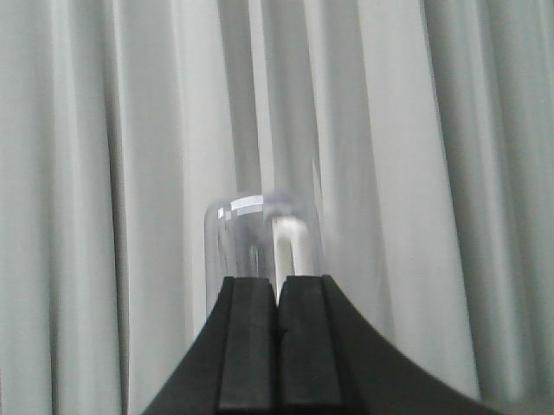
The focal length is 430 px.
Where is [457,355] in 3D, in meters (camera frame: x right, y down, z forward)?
(0.321, 0.287, 0.761)

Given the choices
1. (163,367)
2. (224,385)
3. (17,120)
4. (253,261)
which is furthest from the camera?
(17,120)

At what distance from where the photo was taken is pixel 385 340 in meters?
0.083

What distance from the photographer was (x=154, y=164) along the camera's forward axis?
2.753 ft

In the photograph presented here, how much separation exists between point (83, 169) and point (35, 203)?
0.124 meters

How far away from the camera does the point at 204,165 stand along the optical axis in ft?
2.692

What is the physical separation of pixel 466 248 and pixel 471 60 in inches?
13.76

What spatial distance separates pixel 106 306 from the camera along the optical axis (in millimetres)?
810

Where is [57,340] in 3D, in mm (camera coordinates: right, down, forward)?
(-419, 283, 832)

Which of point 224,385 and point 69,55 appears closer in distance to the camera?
point 224,385

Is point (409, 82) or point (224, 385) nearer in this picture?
point (224, 385)

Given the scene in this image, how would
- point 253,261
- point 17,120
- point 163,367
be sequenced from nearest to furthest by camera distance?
1. point 253,261
2. point 163,367
3. point 17,120

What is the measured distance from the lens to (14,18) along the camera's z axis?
0.851 meters

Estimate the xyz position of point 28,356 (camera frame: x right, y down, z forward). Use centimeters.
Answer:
(-46.2, 30.5, 80.6)

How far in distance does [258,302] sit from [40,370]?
2.915 feet

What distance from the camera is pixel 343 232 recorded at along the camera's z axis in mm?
805

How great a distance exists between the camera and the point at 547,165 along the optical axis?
79.9 centimetres

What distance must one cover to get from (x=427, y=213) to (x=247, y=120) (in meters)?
0.384

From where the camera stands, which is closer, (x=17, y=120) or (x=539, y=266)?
(x=539, y=266)

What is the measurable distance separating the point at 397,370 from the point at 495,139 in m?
0.834

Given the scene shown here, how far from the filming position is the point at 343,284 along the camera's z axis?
0.791m

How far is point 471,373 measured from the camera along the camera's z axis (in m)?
0.754

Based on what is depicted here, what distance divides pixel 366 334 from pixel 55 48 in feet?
3.067
